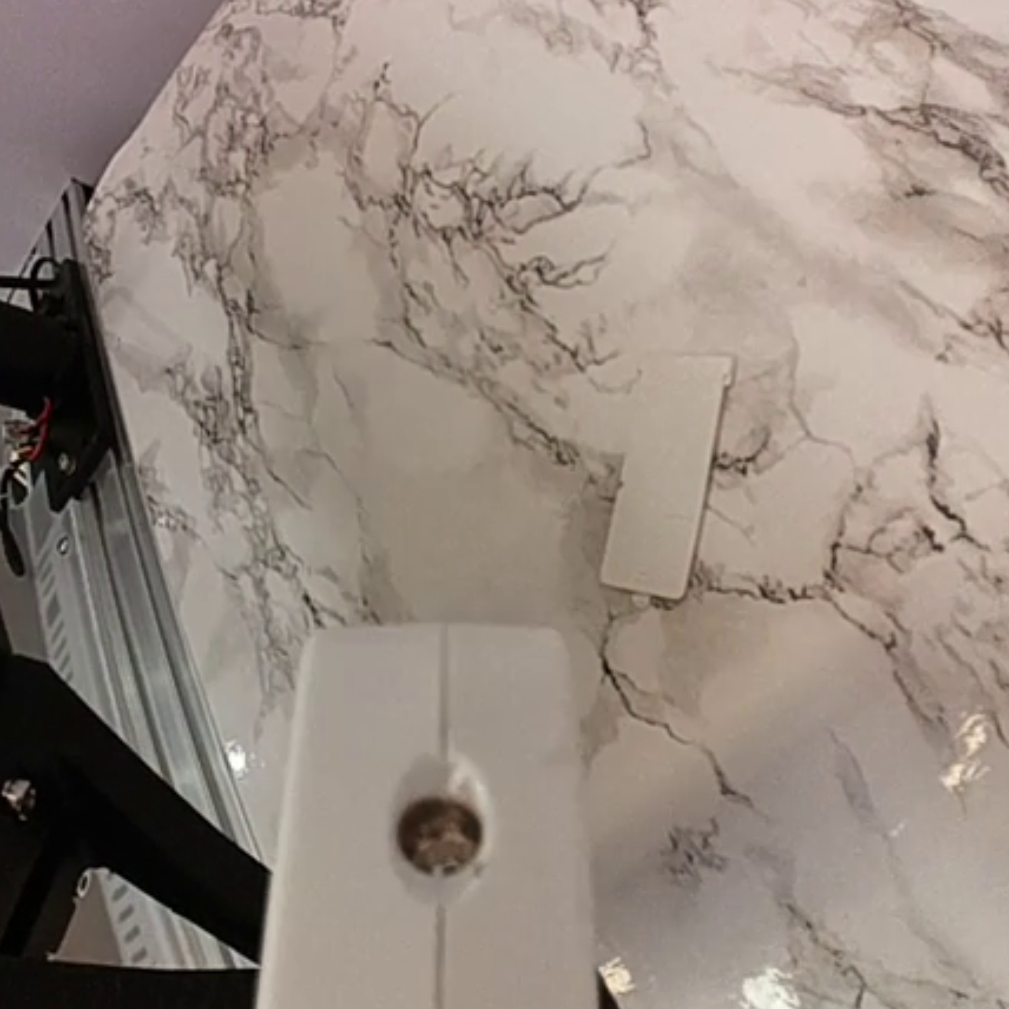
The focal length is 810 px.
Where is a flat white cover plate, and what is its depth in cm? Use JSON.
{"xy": [665, 475], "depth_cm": 19.6}
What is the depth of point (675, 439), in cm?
19.6
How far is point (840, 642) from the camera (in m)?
0.159
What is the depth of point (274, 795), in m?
0.274
